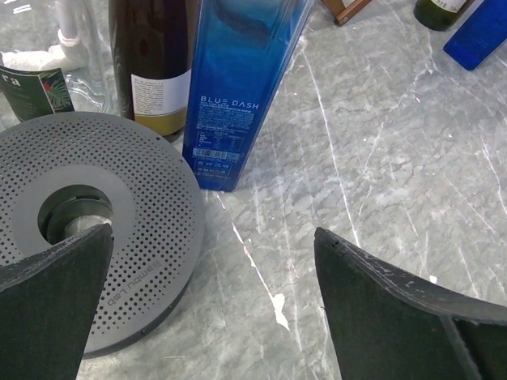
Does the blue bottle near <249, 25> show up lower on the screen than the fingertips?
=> no
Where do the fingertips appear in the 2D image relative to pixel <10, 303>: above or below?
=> above
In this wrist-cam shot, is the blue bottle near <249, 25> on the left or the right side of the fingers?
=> right
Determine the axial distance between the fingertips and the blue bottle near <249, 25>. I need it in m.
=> 0.117
